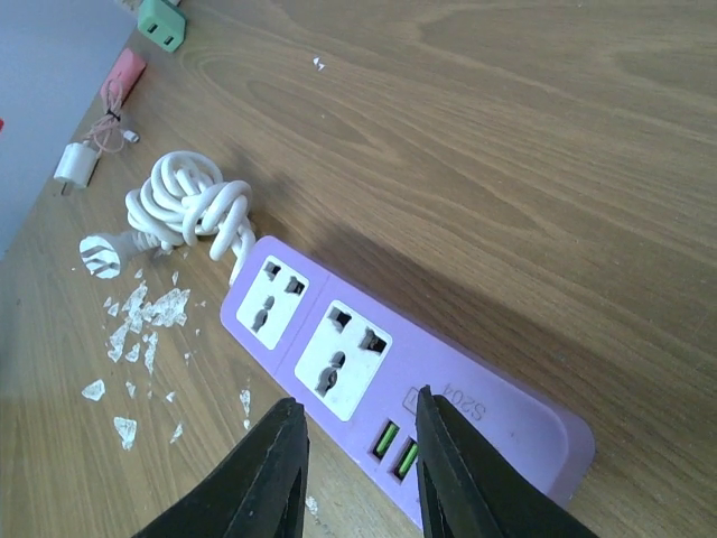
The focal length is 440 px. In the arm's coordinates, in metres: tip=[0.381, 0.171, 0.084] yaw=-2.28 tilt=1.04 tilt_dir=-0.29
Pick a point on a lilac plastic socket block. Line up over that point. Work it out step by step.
Lilac plastic socket block: pixel (546, 442)
Going straight down, the gripper lands at: (486, 440)
Error right in the image ≈ 0.027 m
Error up in the image ≈ -0.003 m
Image right, in the arm's axes = (cos(yaw), sin(yaw)) = (cos(-2.28), sin(-2.28)) = (-0.651, -0.759)
Image up, in the arm's axes = (-sin(yaw), cos(yaw)) = (0.759, -0.651)
Move = error right * image right + error up * image up = 0.027 * (-0.651, -0.759) + (-0.003) * (0.759, -0.651) = (-0.020, -0.019) m
Target = tip + move = (0.381, 0.171) + (-0.020, -0.019) = (0.361, 0.152) m
Distance to move = sqrt((-0.020)^2 + (-0.019)^2) = 0.028 m
Lined up already (within 0.02 m)? 0.028 >= 0.02, so no
